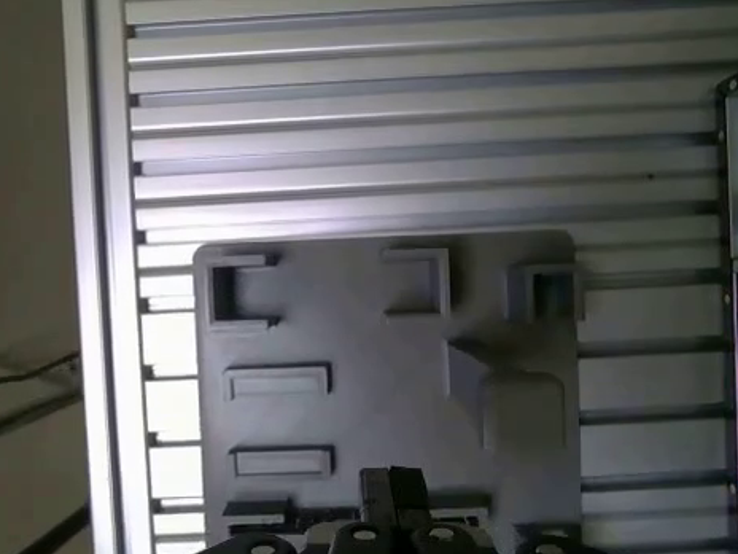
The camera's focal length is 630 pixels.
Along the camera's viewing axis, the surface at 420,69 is 36.5 cm out.
